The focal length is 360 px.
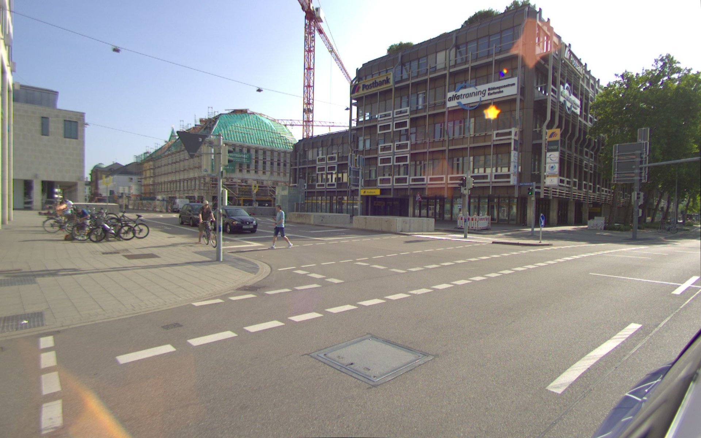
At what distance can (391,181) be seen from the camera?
45096 millimetres

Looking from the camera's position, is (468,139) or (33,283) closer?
(33,283)

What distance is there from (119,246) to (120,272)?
20.3 feet

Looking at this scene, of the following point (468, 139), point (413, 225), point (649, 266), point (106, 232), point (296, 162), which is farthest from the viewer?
point (296, 162)

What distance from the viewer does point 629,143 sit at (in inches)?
1046

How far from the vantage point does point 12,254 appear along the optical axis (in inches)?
434

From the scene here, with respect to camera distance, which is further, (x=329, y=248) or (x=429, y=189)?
(x=429, y=189)

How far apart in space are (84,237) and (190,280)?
37.1ft

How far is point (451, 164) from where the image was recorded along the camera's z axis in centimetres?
4042

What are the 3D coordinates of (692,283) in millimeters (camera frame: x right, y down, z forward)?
(7570, 1434, 7910)

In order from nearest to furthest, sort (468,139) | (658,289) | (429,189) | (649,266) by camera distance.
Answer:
(658,289), (649,266), (468,139), (429,189)

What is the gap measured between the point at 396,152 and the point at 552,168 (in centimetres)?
1731

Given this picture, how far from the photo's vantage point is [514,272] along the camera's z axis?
29.6ft

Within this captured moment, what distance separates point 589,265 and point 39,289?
12894 mm

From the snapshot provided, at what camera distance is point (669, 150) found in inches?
1495

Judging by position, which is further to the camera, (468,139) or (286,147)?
(286,147)

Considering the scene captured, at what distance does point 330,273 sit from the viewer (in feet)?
29.2

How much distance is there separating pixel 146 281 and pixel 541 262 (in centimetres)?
1044

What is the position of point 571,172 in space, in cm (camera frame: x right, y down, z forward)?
(2780, -499, 4454)

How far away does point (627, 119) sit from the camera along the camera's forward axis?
33063 mm

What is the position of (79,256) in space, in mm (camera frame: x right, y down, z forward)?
(-8185, 1231, 11151)

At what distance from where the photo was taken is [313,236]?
18.7m

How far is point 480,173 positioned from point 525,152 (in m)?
4.71
